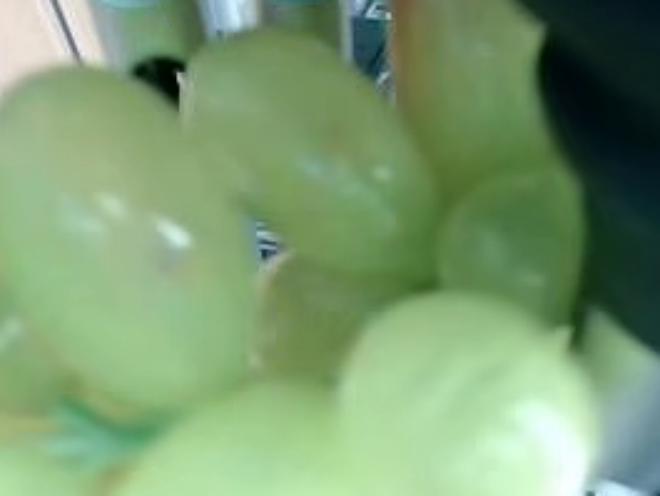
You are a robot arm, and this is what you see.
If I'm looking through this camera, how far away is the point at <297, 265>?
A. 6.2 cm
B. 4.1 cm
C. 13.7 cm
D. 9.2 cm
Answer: D
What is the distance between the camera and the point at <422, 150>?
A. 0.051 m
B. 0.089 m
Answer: B
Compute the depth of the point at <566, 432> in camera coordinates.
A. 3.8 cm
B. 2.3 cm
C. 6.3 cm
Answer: C
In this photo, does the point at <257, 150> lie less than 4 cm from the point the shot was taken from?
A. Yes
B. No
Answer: B
